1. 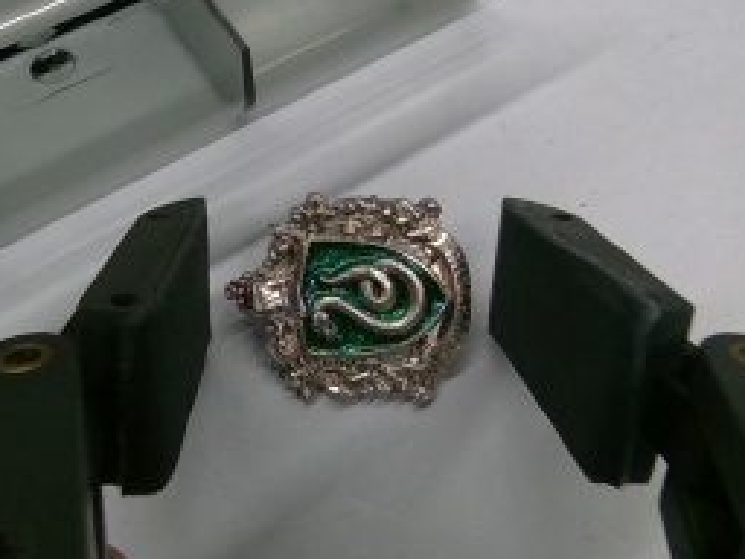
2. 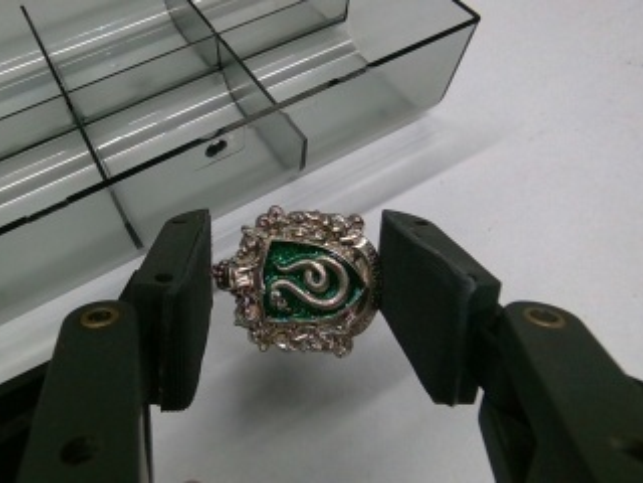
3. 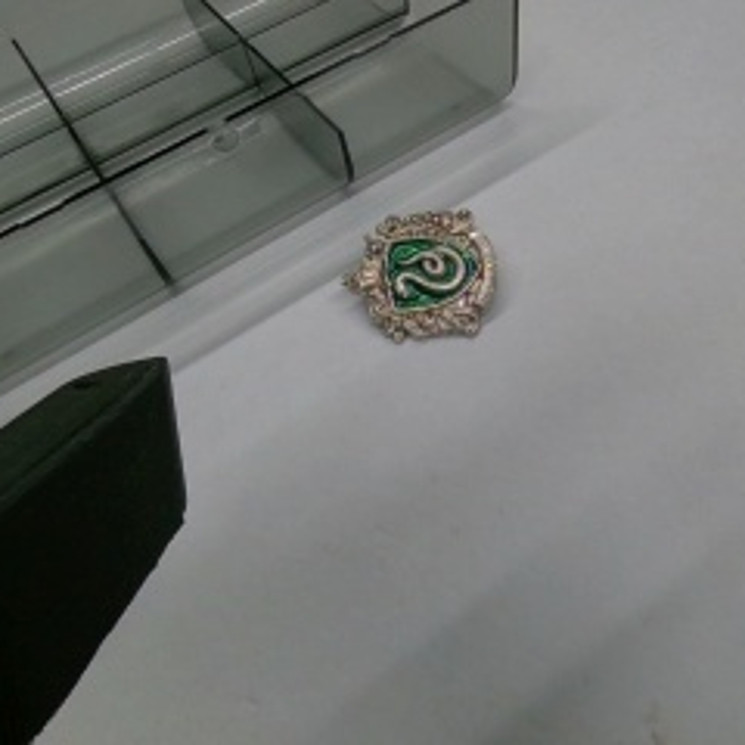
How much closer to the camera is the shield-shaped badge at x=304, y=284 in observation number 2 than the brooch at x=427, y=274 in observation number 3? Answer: 8.3 cm
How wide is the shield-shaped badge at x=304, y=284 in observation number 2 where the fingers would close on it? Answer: about 3.5 cm
